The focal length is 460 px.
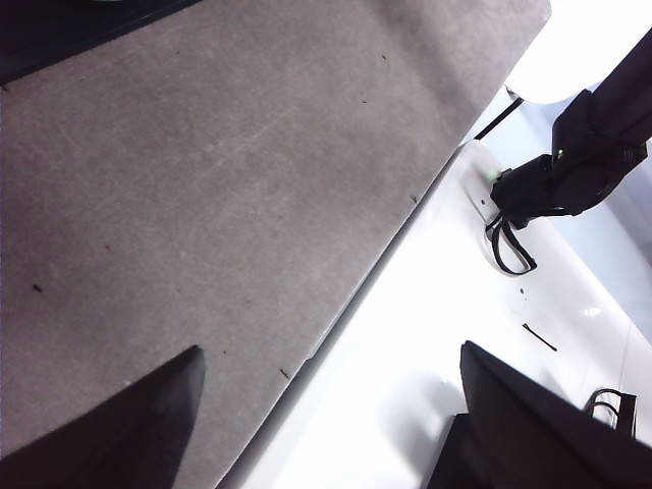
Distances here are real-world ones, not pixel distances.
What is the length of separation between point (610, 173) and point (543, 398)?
1.272 ft

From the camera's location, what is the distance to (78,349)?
0.834 feet

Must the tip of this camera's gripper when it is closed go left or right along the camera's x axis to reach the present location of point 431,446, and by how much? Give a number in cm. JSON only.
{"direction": "right", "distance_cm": 7.7}

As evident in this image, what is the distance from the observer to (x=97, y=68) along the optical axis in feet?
1.01

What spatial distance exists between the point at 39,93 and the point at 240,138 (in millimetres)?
131

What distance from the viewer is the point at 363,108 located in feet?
1.47

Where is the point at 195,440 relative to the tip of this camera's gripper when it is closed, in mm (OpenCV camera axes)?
(-83, 86, 151)

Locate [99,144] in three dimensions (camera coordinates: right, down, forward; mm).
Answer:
(-148, -64, 293)

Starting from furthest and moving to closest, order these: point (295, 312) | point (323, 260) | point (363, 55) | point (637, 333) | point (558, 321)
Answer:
point (637, 333), point (558, 321), point (363, 55), point (323, 260), point (295, 312)

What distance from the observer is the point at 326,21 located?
1.490ft

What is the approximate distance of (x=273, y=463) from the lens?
296 mm

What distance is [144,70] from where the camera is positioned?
0.33 metres

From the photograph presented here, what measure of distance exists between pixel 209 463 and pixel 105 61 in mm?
267

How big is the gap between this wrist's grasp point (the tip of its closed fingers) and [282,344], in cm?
20.8

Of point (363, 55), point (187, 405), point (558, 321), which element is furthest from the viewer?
point (558, 321)

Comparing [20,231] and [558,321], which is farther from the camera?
[558,321]

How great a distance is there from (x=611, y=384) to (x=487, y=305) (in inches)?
8.74

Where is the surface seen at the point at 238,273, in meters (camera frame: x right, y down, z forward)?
(-0.066, 0.020, 0.322)

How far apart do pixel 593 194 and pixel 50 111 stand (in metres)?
0.44

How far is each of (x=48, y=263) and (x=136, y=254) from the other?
0.152 ft

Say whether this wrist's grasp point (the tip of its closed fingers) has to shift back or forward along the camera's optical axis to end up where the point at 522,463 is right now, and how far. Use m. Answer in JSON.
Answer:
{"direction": "back", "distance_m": 0.034}

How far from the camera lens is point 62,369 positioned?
0.25 m

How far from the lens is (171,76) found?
33.8cm

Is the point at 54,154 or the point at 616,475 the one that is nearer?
the point at 616,475

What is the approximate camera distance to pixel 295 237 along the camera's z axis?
358 millimetres

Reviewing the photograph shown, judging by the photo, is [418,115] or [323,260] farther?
[418,115]

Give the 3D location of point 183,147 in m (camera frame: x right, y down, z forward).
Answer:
(-0.105, -0.069, 0.326)
